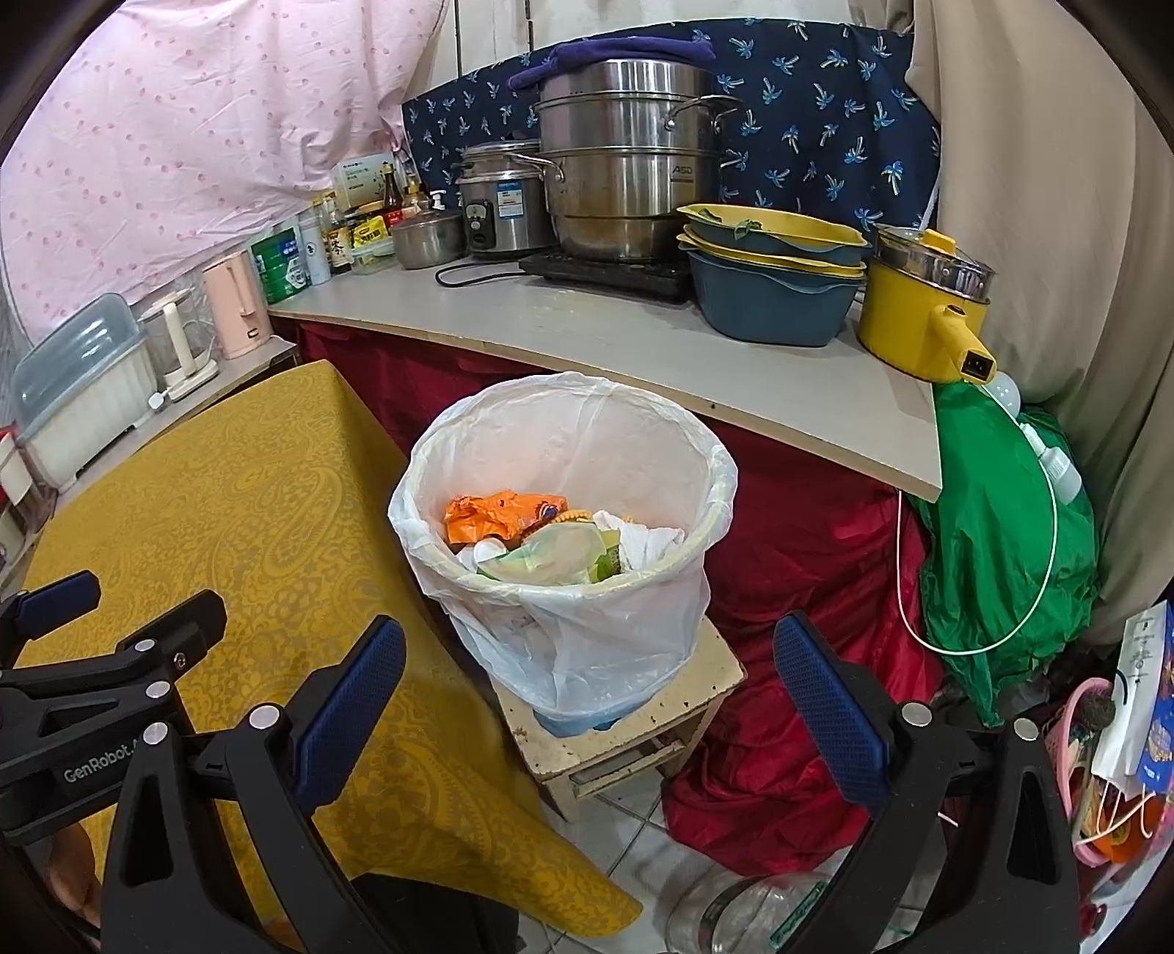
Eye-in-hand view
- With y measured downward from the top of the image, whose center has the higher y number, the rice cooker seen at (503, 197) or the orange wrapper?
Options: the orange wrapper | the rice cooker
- the orange wrapper
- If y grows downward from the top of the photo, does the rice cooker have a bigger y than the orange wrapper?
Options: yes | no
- no
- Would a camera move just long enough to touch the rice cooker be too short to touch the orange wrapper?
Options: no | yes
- no
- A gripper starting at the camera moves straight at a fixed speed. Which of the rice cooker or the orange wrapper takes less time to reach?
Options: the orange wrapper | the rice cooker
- the orange wrapper
